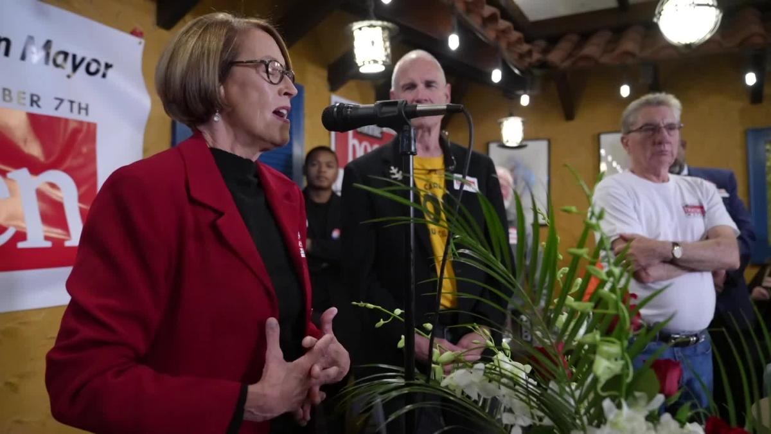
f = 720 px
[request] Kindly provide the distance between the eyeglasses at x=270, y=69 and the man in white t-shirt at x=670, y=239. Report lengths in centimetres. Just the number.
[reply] 118
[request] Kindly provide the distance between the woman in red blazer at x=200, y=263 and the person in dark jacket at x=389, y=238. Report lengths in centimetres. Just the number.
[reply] 65
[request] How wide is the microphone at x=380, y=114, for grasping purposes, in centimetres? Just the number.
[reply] 4
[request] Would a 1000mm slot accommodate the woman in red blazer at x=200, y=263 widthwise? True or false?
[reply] True
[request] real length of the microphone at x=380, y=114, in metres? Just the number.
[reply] 0.24
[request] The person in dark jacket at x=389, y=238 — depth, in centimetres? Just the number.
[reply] 169
